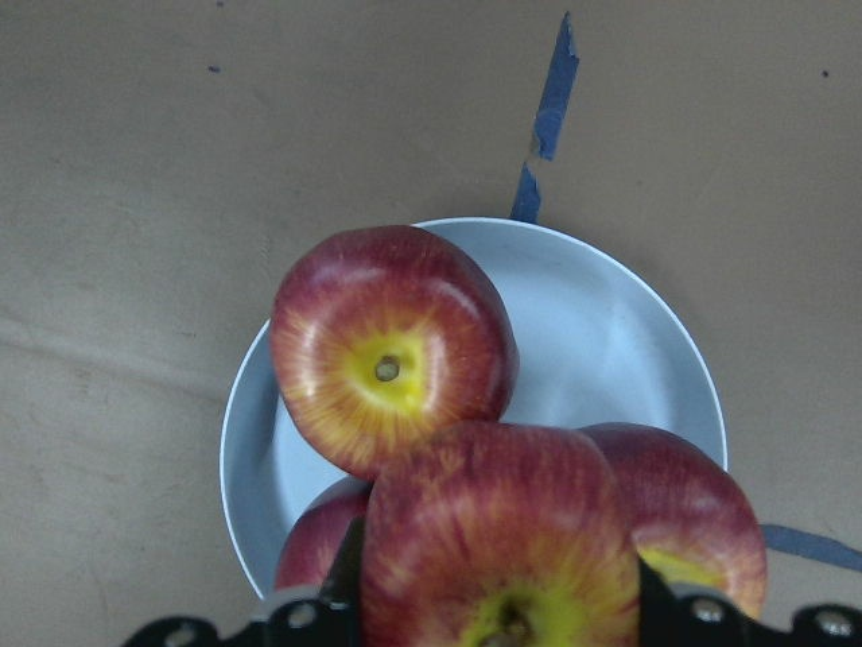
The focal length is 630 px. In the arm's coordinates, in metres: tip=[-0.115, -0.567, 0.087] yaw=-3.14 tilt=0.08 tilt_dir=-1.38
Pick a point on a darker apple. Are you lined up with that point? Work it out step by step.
Darker apple: pixel (393, 349)
Going straight down, the gripper lands at: (480, 550)
Gap right in the picture: about -0.022 m
Gap up in the picture: about 0.051 m
Picture right, in the arm's axes = (cos(yaw), sin(yaw)) = (cos(-3.14), sin(-3.14)) = (-1.000, -0.002)
Picture up, in the arm's axes = (-sin(yaw), cos(yaw)) = (0.002, -1.000)
Move = gap right * picture right + gap up * picture up = -0.022 * (-1.000, -0.002) + 0.051 * (0.002, -1.000) = (0.022, -0.051) m
New position = tip + move = (-0.115, -0.567) + (0.022, -0.051) = (-0.093, -0.618) m
Distance to move = sqrt(0.022^2 + (-0.051)^2) = 0.056 m
Lined up (within 0.02 m)? 0.056 >= 0.02, so no
